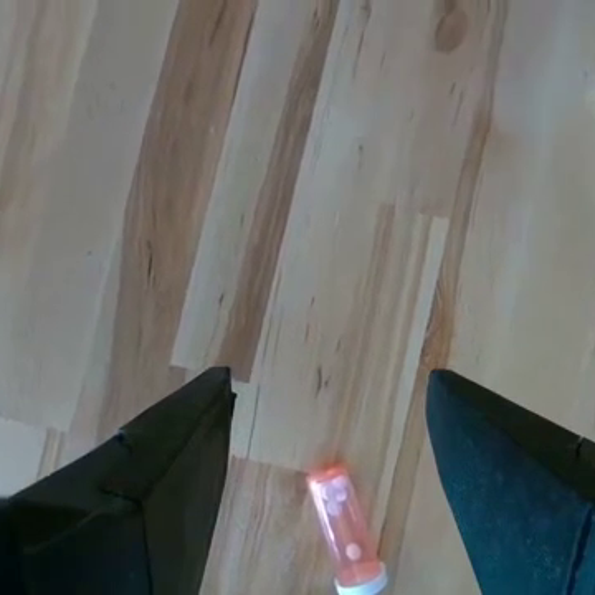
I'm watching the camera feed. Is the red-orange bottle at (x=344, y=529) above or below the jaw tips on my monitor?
Below
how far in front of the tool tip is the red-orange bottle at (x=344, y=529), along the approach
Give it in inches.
About 5.2 inches
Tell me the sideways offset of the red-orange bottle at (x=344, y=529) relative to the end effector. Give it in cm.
1.8 centimeters right
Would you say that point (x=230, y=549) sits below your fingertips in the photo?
Yes
